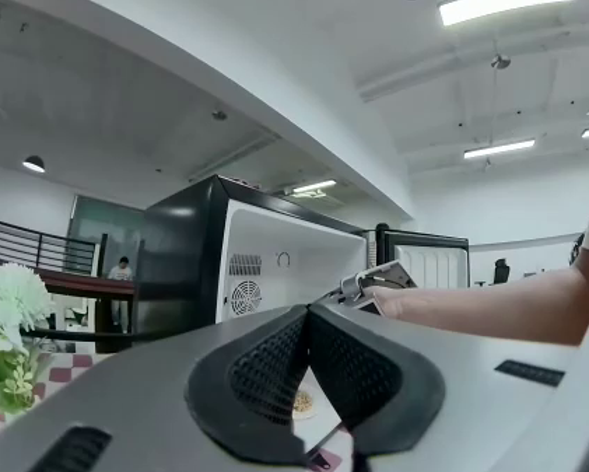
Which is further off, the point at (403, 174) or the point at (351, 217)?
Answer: the point at (351, 217)
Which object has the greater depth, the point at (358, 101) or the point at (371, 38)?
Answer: the point at (358, 101)
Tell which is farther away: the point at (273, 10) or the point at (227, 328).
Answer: the point at (273, 10)
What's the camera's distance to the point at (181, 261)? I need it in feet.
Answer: 0.8 feet
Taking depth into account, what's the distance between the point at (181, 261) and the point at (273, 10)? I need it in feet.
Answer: 7.4 feet
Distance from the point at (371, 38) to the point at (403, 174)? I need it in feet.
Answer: 9.1 feet
